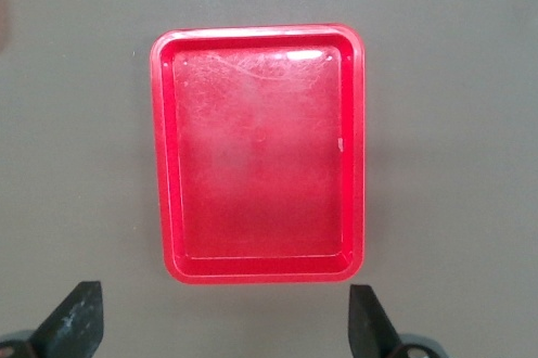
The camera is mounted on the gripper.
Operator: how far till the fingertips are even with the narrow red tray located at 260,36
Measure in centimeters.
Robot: 37.7 centimeters from the fingertips.
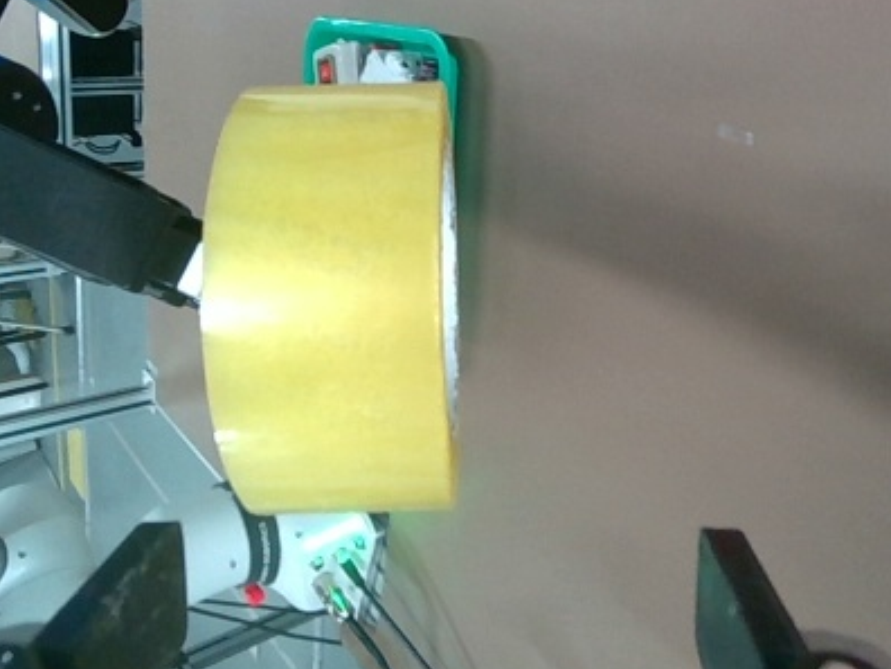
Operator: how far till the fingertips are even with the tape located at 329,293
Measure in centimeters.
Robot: 12.0 centimeters from the fingertips.
